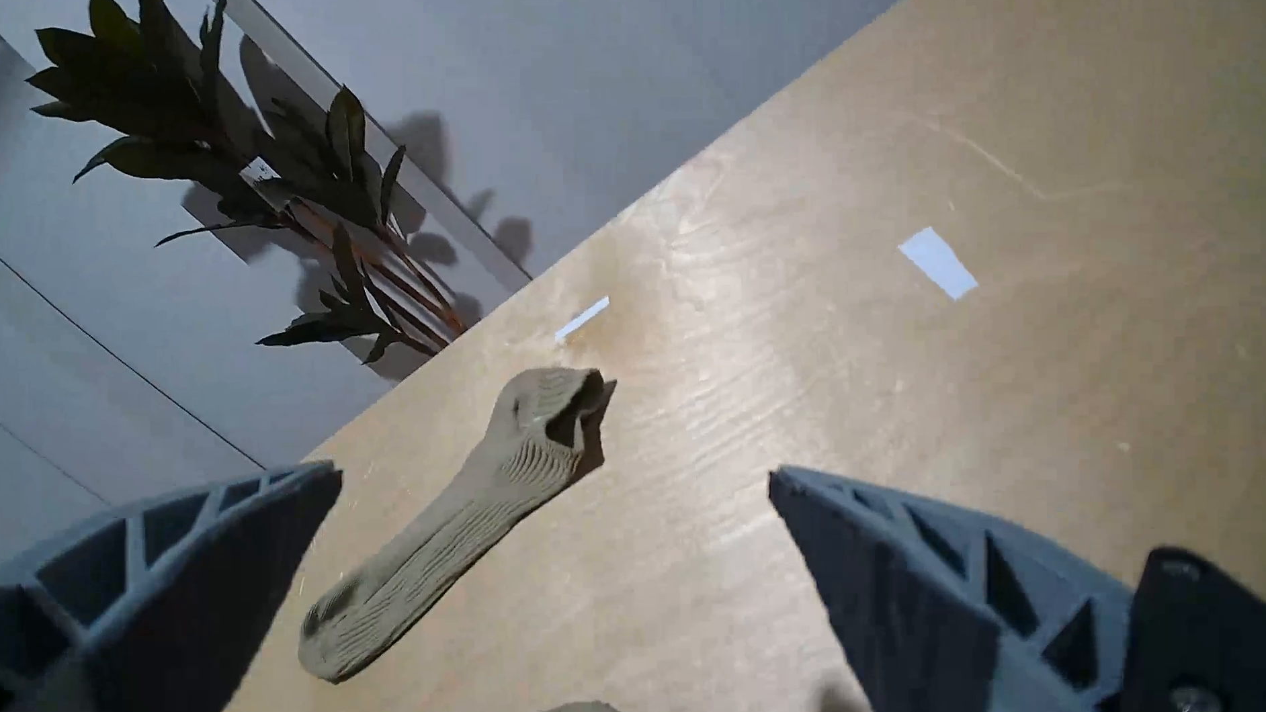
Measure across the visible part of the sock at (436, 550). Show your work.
Actual size ≈ 21.1 cm
Opposite edges: (324, 678), (593, 371)
Apparent size = sqrt((593 - 324)^2 + (678 - 371)^2) = 408 px
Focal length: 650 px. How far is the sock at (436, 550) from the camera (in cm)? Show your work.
Distance from the camera = focal length * actual size / apparent size = 650 * 21.1 / 408 = 33.6 cm
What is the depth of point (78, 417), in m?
2.026
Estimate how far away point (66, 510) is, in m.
2.048
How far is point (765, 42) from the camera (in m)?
1.529
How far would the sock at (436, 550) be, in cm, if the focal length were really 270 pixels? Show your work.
Distance from the camera = focal length * actual size / apparent size = 270 * 21.1 / 408 = 14.0 cm
